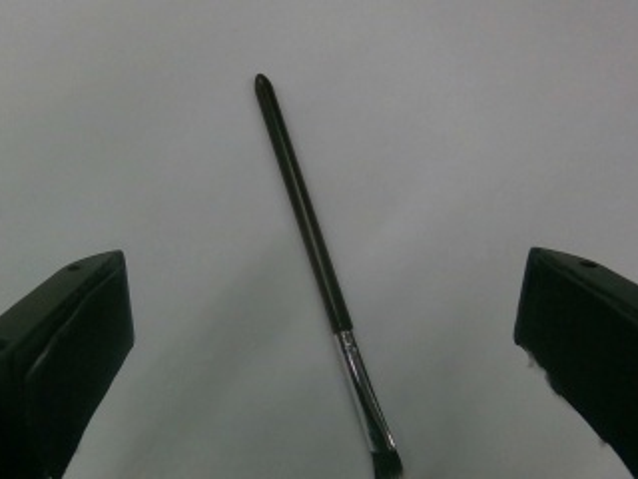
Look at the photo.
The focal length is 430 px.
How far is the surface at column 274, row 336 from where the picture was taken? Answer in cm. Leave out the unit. 15.3
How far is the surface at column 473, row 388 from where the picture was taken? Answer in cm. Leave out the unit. 15.8
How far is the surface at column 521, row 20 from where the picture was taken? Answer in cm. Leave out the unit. 19.1
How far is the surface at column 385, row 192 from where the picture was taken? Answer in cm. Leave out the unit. 16.9
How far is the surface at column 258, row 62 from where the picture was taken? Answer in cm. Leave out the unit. 17.3
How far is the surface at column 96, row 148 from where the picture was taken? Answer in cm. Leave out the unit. 15.8
